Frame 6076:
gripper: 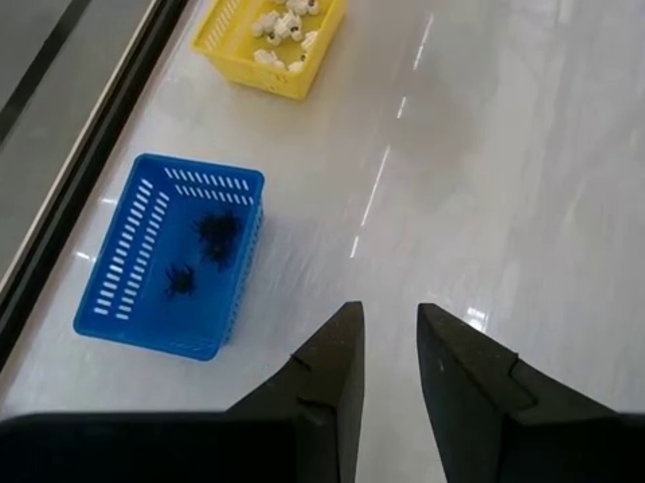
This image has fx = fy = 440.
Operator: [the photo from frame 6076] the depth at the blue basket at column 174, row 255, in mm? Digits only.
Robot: 401
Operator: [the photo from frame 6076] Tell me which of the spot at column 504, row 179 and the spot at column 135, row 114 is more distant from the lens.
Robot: spot at column 135, row 114
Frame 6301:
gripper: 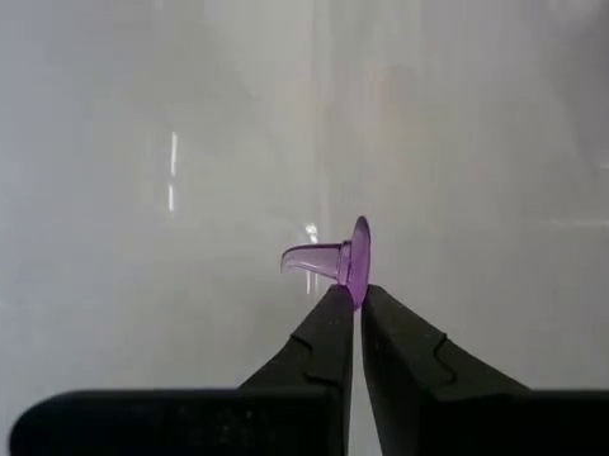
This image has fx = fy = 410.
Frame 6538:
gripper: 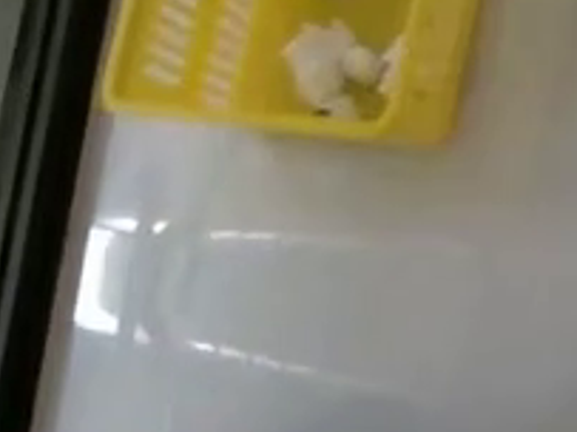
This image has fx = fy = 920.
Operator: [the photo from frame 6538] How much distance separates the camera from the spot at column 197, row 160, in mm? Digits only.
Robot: 376
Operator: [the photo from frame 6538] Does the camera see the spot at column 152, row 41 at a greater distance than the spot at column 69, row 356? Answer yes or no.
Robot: no
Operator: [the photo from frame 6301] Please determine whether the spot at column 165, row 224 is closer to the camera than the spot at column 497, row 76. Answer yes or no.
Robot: yes
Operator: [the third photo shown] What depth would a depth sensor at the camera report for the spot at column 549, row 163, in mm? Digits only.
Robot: 293
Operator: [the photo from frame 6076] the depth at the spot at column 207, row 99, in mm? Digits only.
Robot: 457
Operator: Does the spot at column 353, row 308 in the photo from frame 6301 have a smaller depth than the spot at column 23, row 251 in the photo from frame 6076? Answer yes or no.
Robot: yes
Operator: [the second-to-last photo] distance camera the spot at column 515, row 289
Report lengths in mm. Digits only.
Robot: 201
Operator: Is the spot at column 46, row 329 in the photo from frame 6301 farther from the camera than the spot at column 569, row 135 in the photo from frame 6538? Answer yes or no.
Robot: no
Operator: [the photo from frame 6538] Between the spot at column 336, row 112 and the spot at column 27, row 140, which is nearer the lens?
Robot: spot at column 336, row 112
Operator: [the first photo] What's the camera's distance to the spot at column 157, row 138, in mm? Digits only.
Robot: 449
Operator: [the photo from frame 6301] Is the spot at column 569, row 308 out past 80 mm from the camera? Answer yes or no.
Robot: yes
